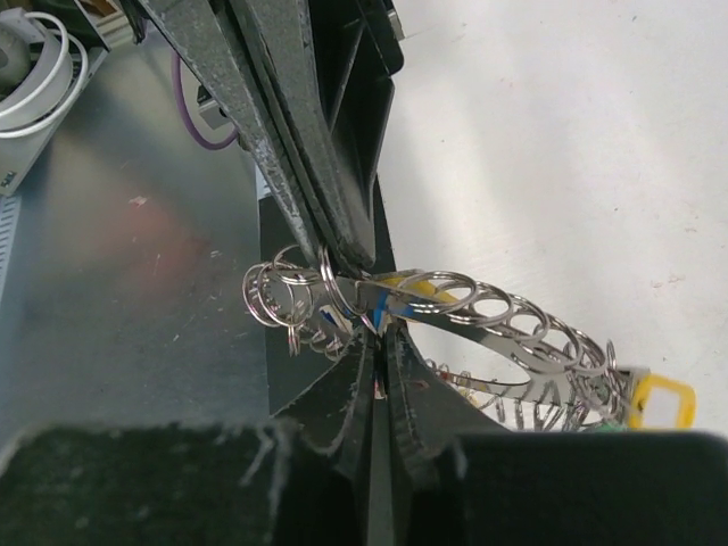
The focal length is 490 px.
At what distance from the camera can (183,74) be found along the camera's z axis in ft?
2.09

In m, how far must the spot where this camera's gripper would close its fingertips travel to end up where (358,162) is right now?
0.05

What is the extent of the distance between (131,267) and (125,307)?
0.149ft

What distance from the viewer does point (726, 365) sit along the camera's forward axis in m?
0.31

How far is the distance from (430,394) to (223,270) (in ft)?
1.40

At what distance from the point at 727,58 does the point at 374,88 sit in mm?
409

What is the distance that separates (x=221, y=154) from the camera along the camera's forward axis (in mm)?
559

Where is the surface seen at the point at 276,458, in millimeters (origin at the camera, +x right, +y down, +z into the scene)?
(-7, 14, 38)

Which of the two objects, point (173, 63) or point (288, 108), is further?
point (173, 63)

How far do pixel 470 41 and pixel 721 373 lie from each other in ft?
1.26

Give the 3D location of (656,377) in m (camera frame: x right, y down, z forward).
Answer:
(0.196, 0.069, 0.316)

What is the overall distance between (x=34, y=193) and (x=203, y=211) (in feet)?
0.90

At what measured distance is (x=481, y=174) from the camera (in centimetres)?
43.4

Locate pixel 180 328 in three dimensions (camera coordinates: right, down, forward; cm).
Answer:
(-17.5, 5.3, 47.7)

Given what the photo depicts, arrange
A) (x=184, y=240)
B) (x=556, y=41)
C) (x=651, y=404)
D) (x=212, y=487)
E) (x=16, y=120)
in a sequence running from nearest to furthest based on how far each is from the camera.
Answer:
(x=212, y=487) → (x=651, y=404) → (x=556, y=41) → (x=184, y=240) → (x=16, y=120)

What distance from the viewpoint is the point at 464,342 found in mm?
377

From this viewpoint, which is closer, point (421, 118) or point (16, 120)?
point (421, 118)

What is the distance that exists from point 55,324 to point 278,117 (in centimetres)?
52.6

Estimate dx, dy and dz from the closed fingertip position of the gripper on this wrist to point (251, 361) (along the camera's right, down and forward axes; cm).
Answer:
(-10.4, 5.8, 28.6)

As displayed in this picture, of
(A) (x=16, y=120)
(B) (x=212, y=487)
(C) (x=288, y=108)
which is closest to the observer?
(B) (x=212, y=487)

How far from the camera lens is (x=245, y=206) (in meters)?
0.51

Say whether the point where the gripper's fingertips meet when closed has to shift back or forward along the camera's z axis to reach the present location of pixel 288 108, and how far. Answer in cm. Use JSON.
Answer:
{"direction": "back", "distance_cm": 3.0}

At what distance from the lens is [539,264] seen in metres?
0.38

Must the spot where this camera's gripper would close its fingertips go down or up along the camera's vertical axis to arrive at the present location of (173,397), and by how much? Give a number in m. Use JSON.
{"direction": "down", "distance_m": 0.093}

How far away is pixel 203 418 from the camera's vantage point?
0.43 meters

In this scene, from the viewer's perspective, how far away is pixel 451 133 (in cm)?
46.2

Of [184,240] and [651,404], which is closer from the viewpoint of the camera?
[651,404]
